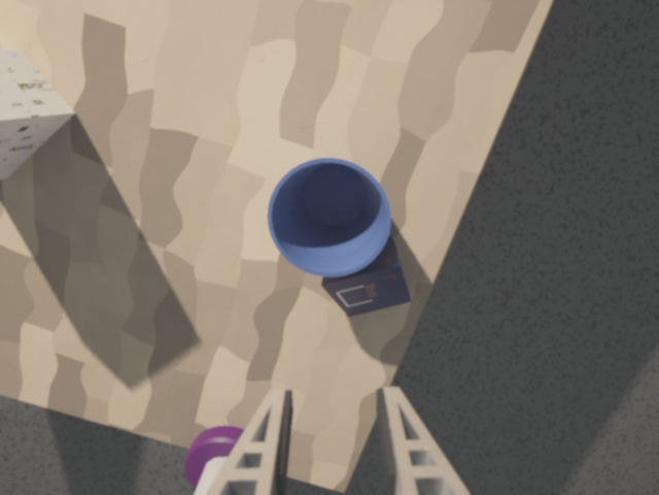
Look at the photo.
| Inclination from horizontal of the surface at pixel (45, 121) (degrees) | 90 |
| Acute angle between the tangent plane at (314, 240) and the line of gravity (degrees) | 10 |
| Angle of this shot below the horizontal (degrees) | 70 |
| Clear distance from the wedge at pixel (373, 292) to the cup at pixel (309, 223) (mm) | 9 |
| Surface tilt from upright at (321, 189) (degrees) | 90 |
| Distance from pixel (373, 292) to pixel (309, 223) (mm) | 77 |
